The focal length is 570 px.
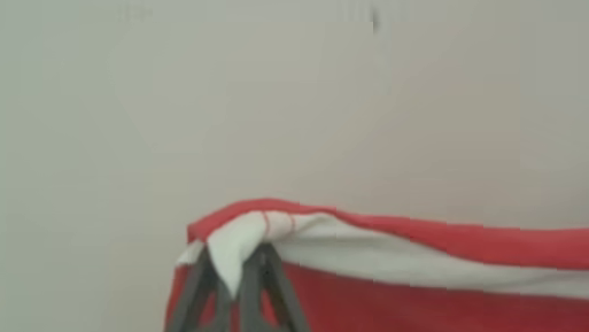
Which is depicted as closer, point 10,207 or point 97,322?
point 10,207

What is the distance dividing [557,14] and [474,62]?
45 mm

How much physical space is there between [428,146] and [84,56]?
0.520 ft

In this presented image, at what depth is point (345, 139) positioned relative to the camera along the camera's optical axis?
0.829ft

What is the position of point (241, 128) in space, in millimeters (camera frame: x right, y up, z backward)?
(-23, 16, -233)

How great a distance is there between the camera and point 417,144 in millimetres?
268

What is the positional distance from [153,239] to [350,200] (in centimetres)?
9.3

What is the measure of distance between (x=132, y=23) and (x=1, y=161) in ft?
0.236

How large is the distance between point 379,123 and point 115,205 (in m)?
0.121

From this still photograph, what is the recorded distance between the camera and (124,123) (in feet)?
0.700

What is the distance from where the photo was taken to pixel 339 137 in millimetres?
252

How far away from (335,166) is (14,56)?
14.0 centimetres

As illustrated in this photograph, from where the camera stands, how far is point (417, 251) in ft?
0.430

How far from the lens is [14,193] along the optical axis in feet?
0.675

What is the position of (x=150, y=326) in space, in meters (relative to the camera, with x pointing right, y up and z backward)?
(-0.066, -0.074, -0.248)

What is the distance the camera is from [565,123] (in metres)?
0.297

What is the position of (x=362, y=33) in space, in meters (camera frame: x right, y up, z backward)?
(0.027, 0.054, -0.239)

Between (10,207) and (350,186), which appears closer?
(10,207)

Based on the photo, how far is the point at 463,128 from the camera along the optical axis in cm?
27.5

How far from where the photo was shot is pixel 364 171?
0.263 meters
